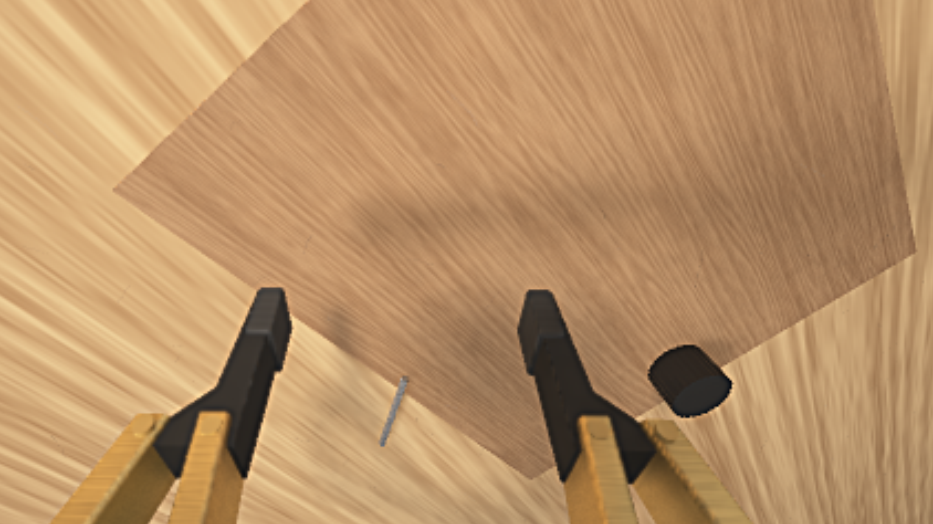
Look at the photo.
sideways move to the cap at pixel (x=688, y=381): Right: 147mm
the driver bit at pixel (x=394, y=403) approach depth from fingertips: 30mm
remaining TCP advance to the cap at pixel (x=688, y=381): 40mm
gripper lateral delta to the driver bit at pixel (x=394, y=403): Left: 5mm
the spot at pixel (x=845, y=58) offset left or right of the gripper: Right: 172mm
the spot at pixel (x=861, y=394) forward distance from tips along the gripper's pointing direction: 81mm
